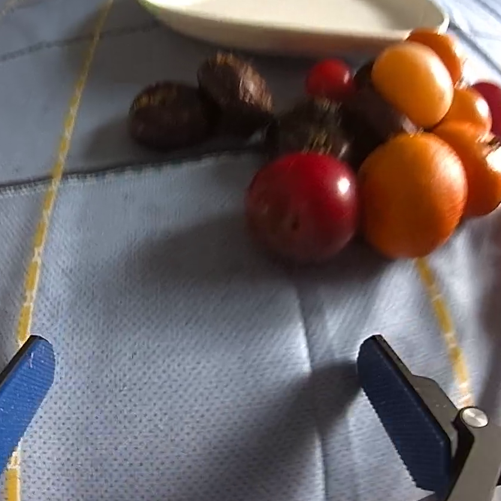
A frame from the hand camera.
Q: Would someone who claims the large orange at <413, 193> lies right of the image centre be mistaken?
A: No.
Q: If a sheet were pulled sideways across the picture so it covered the red plum before the large orange at <413, 193>, which side would it come from, left or right?
A: Left.
